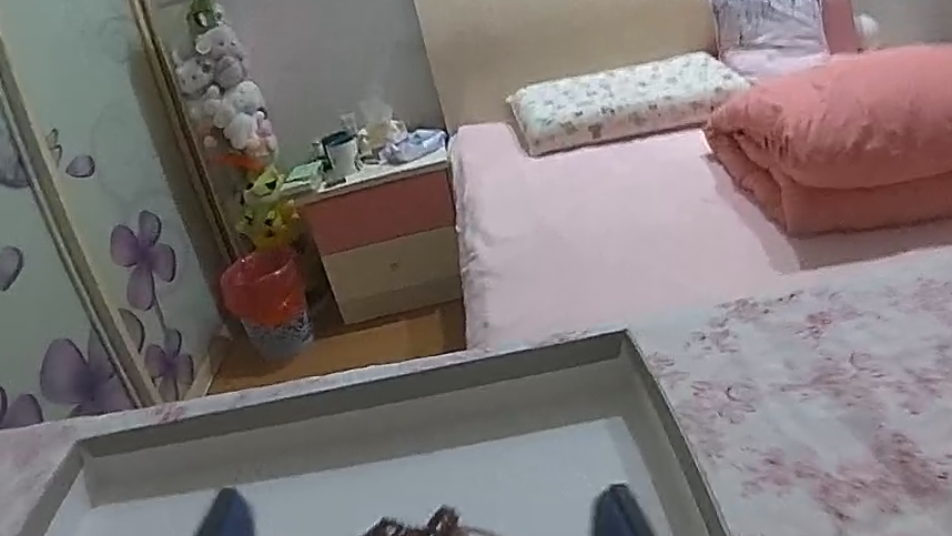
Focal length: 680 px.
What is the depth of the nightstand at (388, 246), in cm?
212.3
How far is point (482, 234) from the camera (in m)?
1.398
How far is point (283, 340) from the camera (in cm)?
207.0
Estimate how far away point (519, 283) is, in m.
1.177
